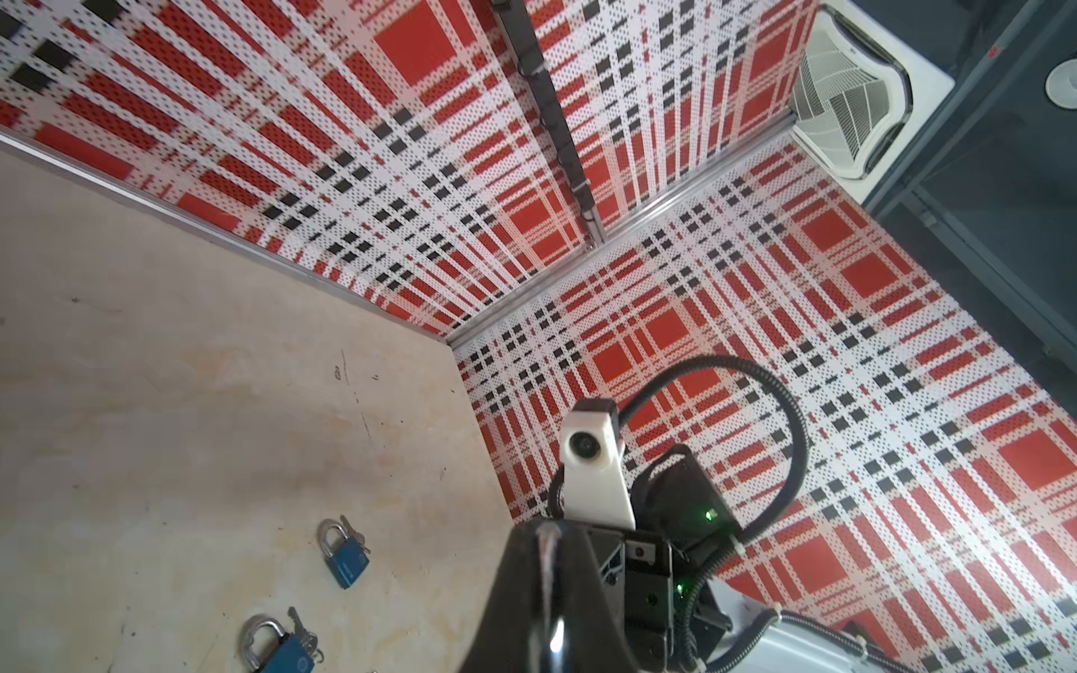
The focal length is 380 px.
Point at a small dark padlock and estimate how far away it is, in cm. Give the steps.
Location: (345, 559)
Edge pixels: (326, 519), (359, 574)
Size in pixels = √((359 − 326)² + (574 − 519)²) = 64 px
Physical size ≈ 6.6 cm
Depth = focal length × physical size ÷ size in pixels = 380 × 6.6 ÷ 64 = 39.2 cm
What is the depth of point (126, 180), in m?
0.433
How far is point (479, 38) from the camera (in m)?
0.468
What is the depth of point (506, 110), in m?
0.562
